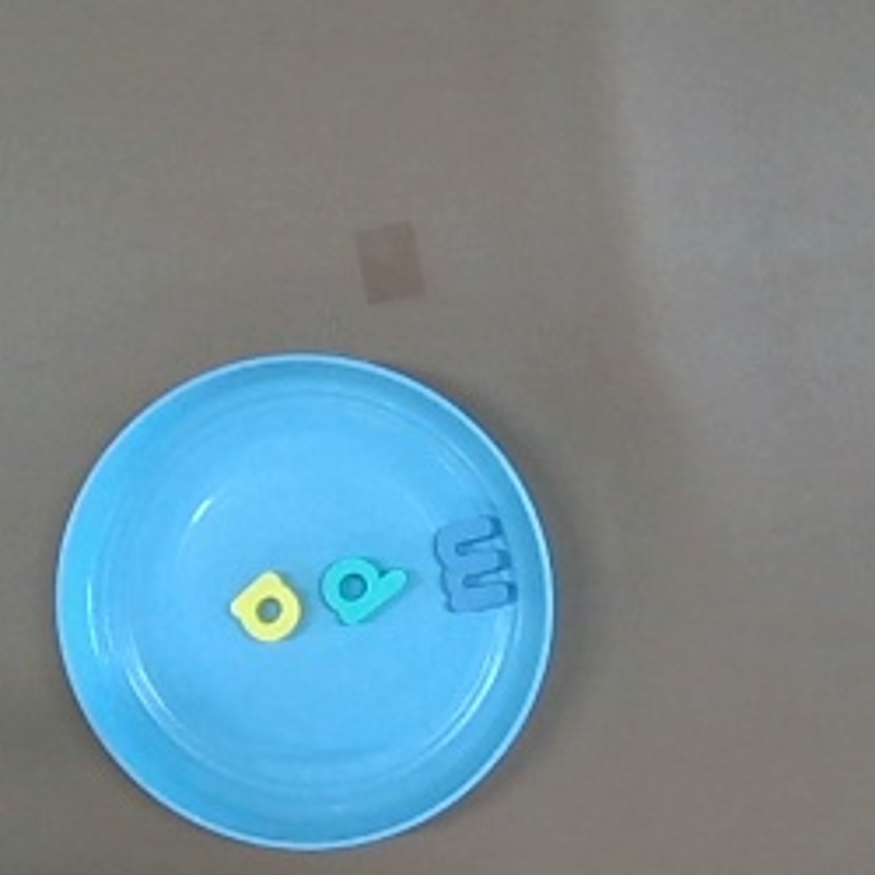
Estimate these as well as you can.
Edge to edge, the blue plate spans 19.8 cm.
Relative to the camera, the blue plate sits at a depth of 56.0 cm.
